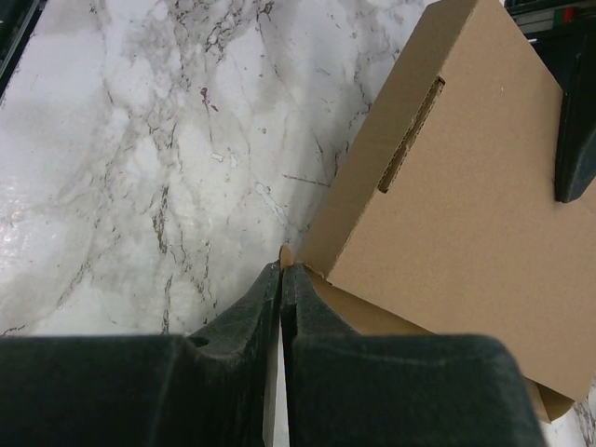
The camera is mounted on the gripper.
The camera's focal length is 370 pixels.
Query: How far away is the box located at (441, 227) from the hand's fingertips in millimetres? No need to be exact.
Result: My estimate: 70 mm.
